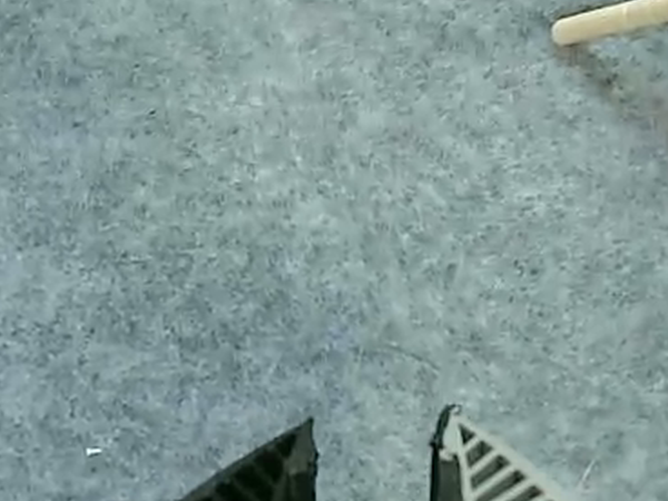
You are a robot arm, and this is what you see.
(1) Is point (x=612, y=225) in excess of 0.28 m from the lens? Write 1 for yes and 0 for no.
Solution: 0
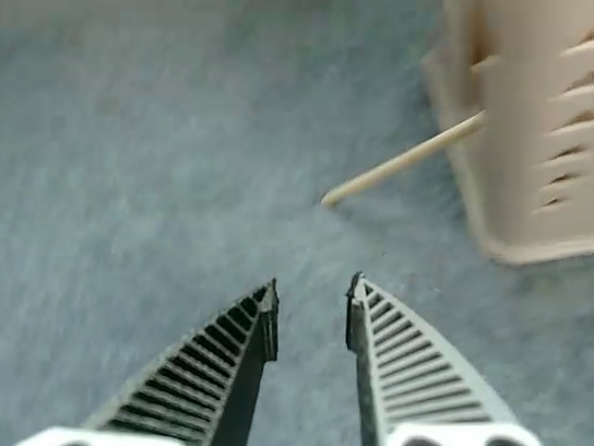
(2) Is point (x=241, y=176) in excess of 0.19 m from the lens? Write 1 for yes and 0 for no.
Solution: 1
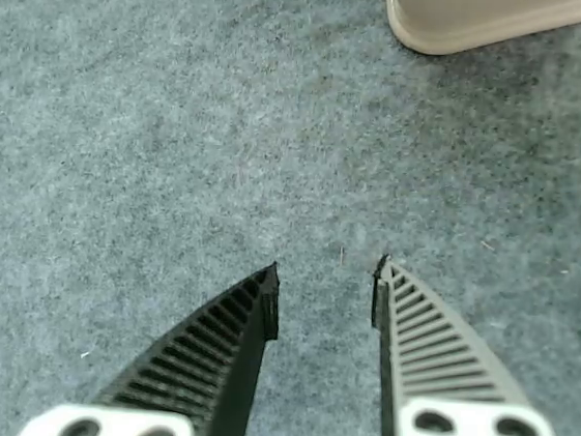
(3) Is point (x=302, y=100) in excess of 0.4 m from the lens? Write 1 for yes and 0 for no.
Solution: 0
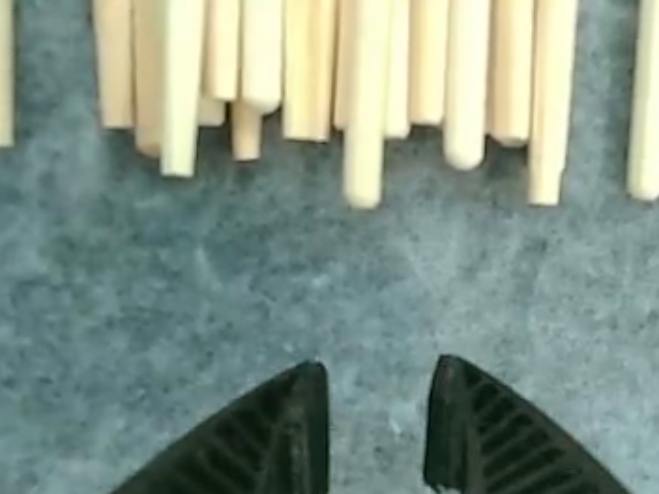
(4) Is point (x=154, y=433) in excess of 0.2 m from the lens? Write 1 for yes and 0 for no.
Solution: 0
